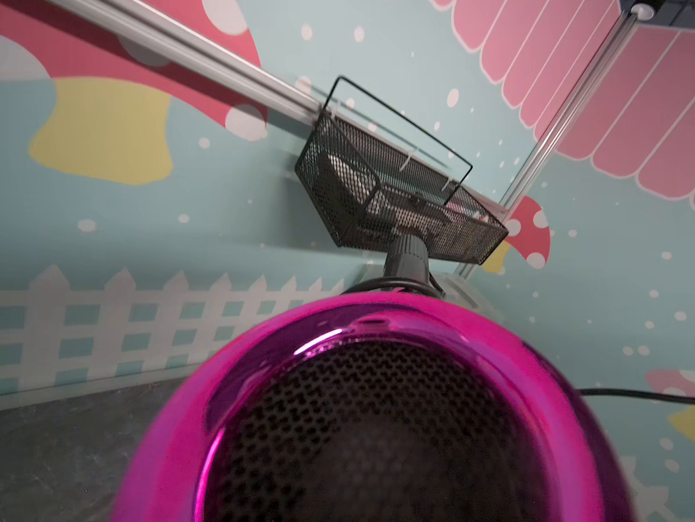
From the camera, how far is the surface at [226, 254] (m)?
around 0.453m

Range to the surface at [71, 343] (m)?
around 0.405m

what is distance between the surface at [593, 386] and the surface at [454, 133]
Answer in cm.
around 64.5cm

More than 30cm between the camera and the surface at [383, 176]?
yes

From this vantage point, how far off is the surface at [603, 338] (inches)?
around 25.1in

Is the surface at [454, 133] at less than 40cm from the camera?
no

